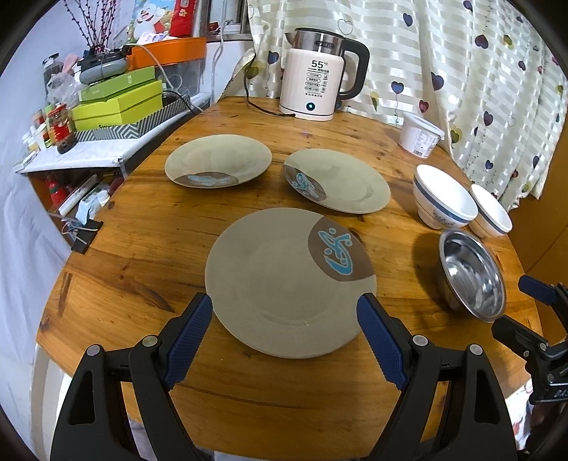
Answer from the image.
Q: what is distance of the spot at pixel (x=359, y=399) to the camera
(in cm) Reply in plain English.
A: Seen from the camera, the spot at pixel (x=359, y=399) lies at a depth of 12.7cm.
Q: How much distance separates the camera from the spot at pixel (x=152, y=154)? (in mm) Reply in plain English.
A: The range from the camera to the spot at pixel (x=152, y=154) is 311mm.
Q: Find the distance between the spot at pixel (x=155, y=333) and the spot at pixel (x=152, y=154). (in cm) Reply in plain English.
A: The Euclidean distance from the spot at pixel (x=155, y=333) to the spot at pixel (x=152, y=154) measures 30.5cm.
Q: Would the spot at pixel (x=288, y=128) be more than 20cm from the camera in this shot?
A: Yes
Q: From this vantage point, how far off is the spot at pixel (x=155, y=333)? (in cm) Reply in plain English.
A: The depth of the spot at pixel (x=155, y=333) is 14.3cm.
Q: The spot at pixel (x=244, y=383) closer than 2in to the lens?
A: No
